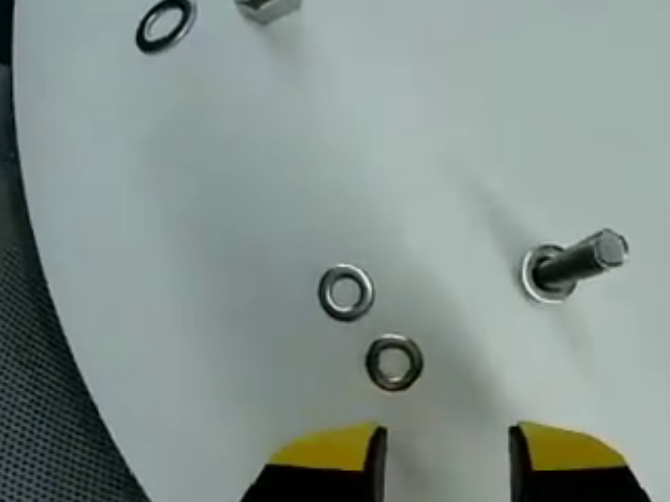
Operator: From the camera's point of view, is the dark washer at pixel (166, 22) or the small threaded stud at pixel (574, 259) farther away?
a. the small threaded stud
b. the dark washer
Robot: b
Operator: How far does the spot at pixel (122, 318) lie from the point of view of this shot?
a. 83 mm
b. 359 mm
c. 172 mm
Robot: c
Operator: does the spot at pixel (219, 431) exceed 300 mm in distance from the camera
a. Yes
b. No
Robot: b
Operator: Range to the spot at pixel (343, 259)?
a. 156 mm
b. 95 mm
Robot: a
